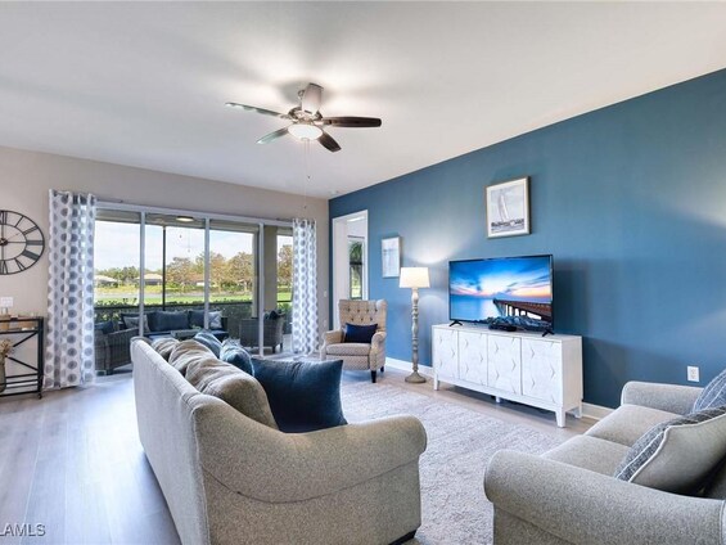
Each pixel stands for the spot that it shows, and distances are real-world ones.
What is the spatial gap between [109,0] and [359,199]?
14.8 feet

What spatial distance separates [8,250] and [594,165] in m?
6.36

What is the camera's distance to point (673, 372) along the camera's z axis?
9.69 ft

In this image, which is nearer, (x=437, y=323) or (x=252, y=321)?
(x=437, y=323)

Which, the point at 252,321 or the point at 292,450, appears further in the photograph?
the point at 252,321

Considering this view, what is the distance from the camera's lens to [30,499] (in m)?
2.16

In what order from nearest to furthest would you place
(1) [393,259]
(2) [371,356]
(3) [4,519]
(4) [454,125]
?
(3) [4,519]
(4) [454,125]
(2) [371,356]
(1) [393,259]

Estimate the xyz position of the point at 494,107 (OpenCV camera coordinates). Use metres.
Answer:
(1.19, -1.50, 3.36)

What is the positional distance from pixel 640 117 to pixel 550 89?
85 centimetres

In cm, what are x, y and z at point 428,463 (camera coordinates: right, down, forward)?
(45, 131, 254)

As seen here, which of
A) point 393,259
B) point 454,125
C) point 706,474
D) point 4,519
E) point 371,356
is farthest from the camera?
point 393,259

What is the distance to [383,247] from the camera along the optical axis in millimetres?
5872

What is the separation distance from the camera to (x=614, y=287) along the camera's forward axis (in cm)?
330

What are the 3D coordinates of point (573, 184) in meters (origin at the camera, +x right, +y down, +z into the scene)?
(2.06, -0.86, 3.59)

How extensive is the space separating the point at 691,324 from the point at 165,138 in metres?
5.19

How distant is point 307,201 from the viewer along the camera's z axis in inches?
265

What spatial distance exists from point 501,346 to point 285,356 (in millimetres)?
3710

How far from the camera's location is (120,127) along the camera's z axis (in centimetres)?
378

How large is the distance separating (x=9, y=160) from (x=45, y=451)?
353 cm

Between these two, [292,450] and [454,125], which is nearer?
[292,450]

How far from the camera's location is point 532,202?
12.9 feet

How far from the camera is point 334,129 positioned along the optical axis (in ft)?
12.8

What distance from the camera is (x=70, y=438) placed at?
3.00 metres
